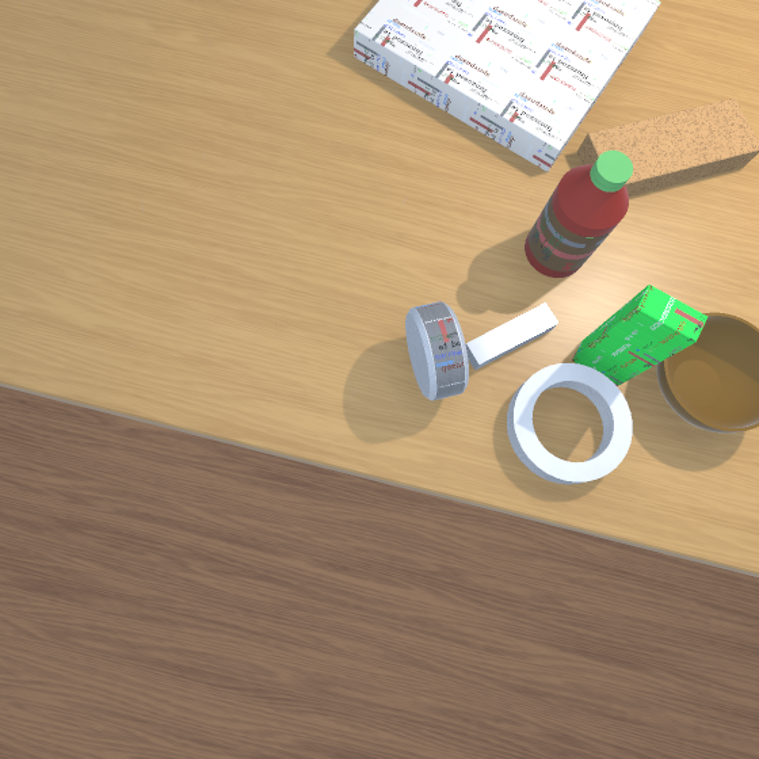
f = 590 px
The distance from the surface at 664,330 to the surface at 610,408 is 0.113 m.
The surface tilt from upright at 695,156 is 90°.
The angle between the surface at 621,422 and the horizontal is 1°.
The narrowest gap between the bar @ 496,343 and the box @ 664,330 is 0.031 m.
